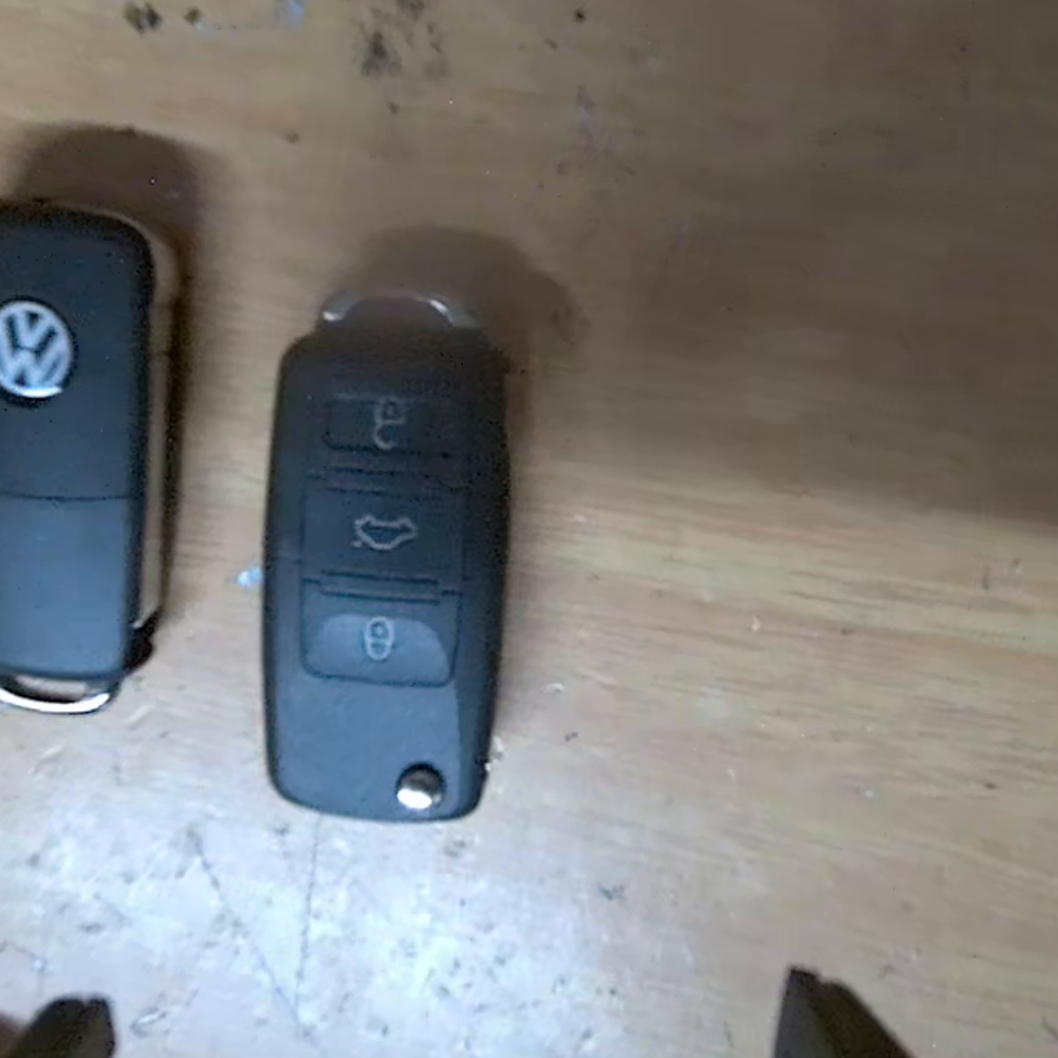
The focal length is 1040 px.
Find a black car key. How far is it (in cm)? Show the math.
Pixel: (386, 473)
Edge pixels: (267, 552), (504, 562)
Size in pixels = sqrt((504 - 267)**2 + (562 - 552)**2) = 237 px
Actual size ~ 3.1 cm
Distance = focal length * actual size / size in pixels = 1040 * 3.1 / 237 = 13.6 cm
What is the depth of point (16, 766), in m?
0.168
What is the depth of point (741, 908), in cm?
15.5
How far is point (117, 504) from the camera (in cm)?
14.2
